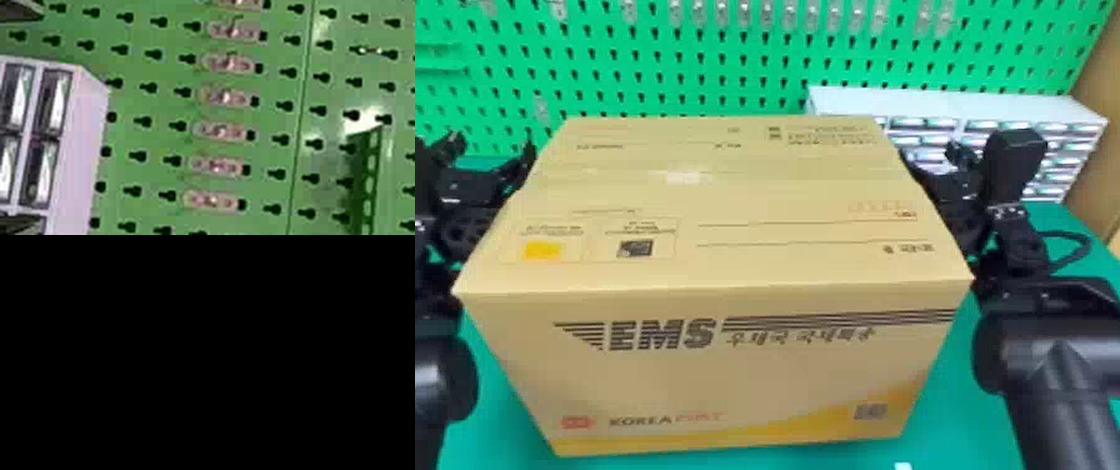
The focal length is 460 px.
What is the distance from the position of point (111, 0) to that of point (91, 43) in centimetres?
7.8

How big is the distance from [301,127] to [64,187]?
375 millimetres

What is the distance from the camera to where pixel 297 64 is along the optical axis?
75.8cm

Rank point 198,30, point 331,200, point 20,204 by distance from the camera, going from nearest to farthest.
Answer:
point 20,204
point 331,200
point 198,30

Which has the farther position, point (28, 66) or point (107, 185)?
point (107, 185)

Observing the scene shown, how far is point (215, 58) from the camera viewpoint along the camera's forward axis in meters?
0.761

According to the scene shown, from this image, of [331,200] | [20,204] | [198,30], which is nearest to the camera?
[20,204]

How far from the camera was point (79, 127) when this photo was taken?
618 millimetres

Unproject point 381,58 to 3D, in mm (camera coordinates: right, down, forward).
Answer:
(296, -101, 756)

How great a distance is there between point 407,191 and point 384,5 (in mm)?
320

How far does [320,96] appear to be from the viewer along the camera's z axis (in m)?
0.750

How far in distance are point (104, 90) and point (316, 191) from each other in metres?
0.372

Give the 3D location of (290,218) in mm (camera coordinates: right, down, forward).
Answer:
(135, 163, 726)

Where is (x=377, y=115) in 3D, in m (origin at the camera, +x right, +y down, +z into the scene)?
(0.285, -0.004, 0.746)

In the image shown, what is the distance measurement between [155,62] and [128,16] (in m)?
0.097

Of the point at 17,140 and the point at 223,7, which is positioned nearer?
the point at 17,140

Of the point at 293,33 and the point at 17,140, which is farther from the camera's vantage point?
the point at 293,33

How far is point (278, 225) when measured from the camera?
72.6 cm

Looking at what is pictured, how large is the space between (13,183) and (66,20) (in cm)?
31.8

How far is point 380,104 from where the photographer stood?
747mm

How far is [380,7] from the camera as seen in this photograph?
76.8cm

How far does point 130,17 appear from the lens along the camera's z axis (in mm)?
788

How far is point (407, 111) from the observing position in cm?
74.5
